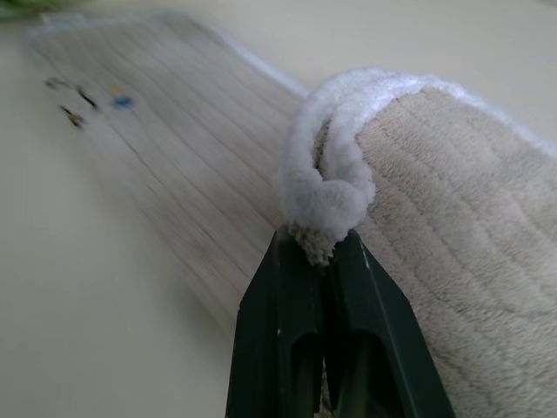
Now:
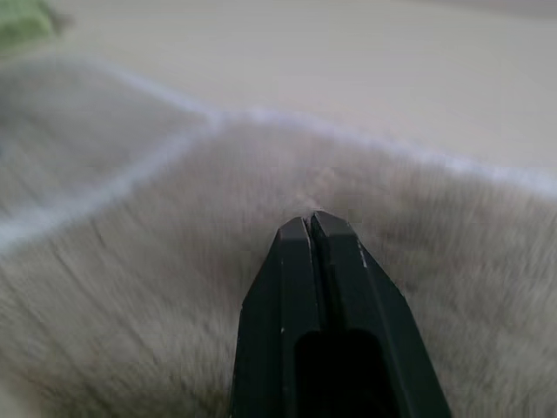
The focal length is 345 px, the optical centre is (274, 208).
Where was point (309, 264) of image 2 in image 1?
on the gripper
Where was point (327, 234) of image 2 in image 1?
on the gripper
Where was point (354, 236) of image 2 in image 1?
on the gripper
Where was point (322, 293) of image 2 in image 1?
on the gripper
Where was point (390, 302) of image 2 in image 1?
on the gripper
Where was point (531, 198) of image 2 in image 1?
out of view
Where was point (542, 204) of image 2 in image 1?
out of view
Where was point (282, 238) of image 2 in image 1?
on the gripper
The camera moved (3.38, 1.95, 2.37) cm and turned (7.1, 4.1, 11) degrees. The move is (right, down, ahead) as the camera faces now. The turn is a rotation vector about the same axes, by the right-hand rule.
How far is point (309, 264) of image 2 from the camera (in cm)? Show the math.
Match in image 1: it moves with the camera, so can't triangulate
Depth ≈ 7.0 cm
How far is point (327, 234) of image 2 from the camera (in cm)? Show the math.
Match in image 1: it moves with the camera, so can't triangulate
Depth ≈ 7.5 cm
